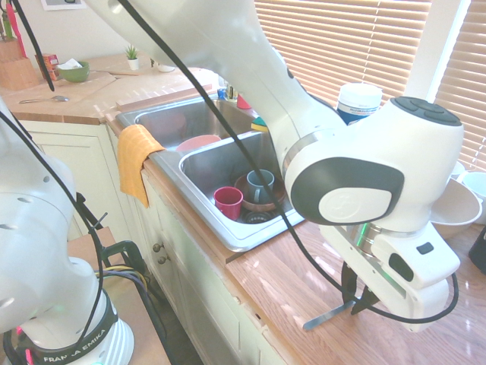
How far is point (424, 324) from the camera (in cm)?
34.4
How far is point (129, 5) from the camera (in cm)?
18.8
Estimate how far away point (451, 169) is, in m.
0.294
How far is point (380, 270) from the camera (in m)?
0.387
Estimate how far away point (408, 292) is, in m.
0.348
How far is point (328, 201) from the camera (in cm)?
28.9
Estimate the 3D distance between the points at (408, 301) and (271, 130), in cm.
26.3
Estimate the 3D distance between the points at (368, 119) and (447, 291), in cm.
21.7
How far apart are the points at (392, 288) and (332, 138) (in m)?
0.214
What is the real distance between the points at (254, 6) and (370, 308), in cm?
42.7
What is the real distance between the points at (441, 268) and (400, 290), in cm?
6.1
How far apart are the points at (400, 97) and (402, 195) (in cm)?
9.8
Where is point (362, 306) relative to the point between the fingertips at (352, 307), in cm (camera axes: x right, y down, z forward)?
-0.1, -2.1, -4.4
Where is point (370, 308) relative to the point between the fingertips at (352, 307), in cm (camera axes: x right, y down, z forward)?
0.9, -1.9, -4.8
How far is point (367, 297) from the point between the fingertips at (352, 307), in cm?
7.2
